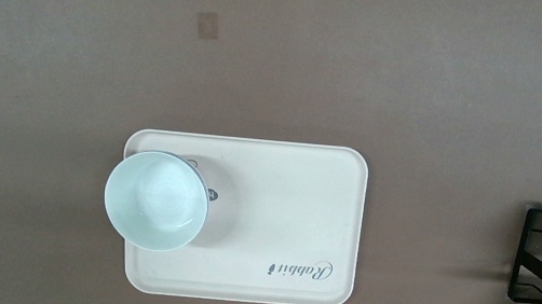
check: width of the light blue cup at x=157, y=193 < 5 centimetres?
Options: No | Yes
No
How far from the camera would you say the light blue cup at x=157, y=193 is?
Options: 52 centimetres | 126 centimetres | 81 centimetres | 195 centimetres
52 centimetres
